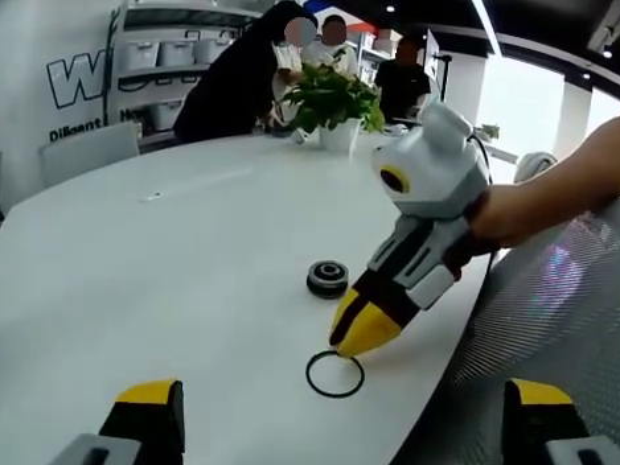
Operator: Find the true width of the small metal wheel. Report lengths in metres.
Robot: About 0.040 metres.
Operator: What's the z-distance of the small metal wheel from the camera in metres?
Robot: About 0.274 metres.
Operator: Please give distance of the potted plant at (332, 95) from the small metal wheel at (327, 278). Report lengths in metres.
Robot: About 0.752 metres.
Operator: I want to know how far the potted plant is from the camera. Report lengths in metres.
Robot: About 0.789 metres.
